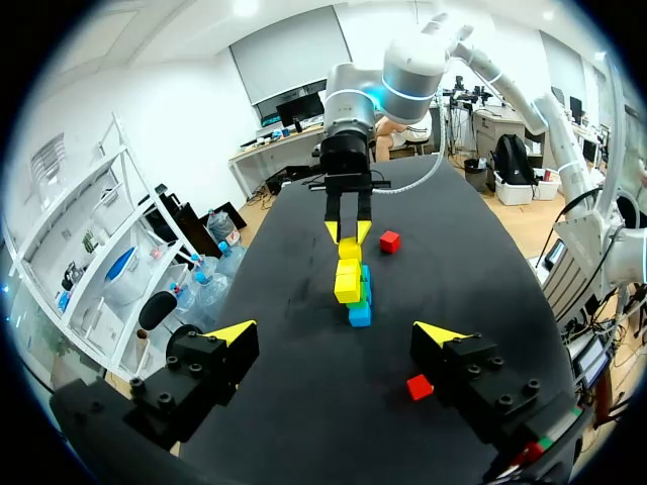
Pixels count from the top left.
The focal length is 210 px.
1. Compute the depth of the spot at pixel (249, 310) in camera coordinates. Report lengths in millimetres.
423mm.
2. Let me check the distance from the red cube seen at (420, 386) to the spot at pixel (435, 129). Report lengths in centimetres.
300.6cm.
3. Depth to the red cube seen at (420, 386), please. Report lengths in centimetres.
20.8cm.
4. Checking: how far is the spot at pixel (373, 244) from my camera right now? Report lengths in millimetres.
471mm.
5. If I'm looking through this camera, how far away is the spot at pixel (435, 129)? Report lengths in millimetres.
2306mm.
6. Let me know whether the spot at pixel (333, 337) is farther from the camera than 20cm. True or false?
True.
